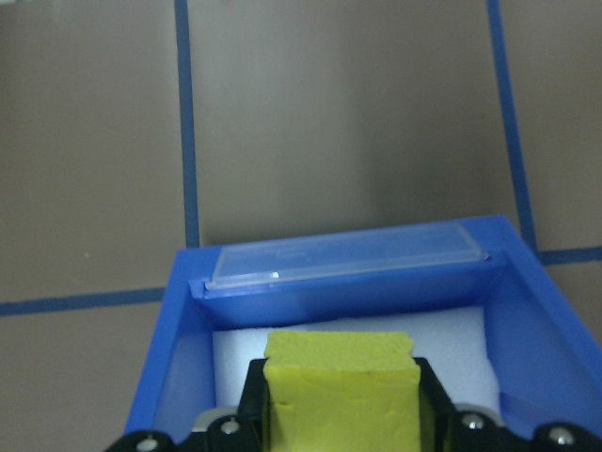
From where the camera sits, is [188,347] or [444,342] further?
[444,342]

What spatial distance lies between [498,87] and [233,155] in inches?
7.90

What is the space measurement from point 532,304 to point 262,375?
0.15 metres

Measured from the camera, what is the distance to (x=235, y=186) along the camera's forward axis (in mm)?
316

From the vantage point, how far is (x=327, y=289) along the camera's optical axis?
0.24 metres

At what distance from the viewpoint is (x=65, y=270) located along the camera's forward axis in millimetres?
311

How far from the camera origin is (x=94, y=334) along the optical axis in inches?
11.94

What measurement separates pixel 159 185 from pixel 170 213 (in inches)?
0.88

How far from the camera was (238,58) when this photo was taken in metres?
0.33

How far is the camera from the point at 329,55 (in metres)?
0.33

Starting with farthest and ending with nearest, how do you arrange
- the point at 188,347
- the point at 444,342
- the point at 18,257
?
1. the point at 18,257
2. the point at 444,342
3. the point at 188,347

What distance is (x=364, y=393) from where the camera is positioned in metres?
0.13

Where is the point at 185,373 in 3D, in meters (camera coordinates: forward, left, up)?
(0.226, 0.062, -0.076)

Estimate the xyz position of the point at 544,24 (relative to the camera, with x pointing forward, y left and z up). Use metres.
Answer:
(0.326, -0.180, 0.151)

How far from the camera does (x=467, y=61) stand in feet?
1.06

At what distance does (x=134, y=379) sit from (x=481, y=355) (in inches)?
8.88

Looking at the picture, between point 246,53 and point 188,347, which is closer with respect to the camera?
point 188,347
